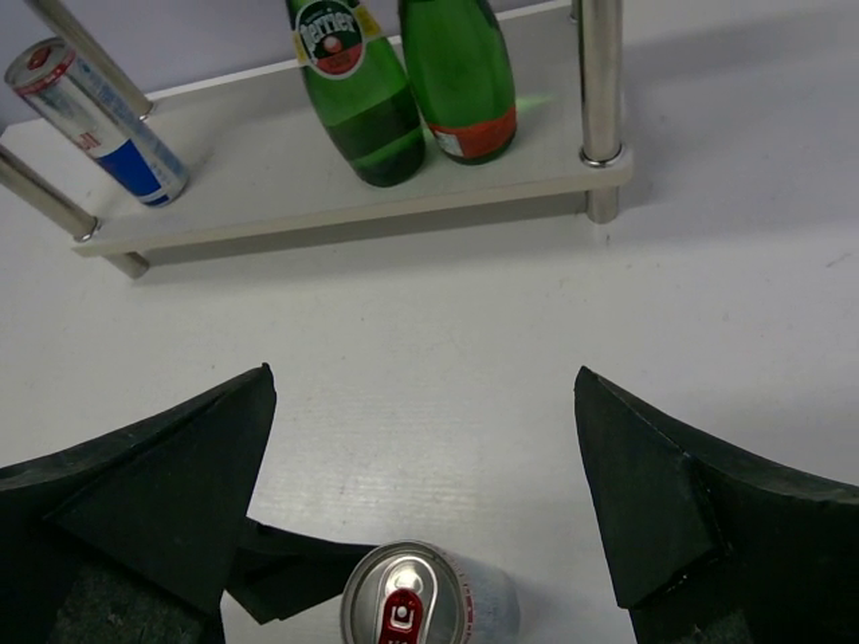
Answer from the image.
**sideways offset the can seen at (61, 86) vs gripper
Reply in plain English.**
Roughly 0.268 m left for the can seen at (61, 86).

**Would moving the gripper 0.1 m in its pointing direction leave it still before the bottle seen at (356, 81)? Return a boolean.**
true

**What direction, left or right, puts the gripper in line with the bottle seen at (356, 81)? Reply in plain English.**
It's left for the bottle seen at (356, 81).

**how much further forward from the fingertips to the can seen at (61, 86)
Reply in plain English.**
0.282 m along the approach axis.

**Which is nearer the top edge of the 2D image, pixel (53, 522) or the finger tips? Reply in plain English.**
The finger tips are nearer the top of the 2D image than pixel (53, 522).

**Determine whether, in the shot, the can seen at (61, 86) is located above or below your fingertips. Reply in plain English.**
In the shot, the can seen at (61, 86) is above the fingertips.

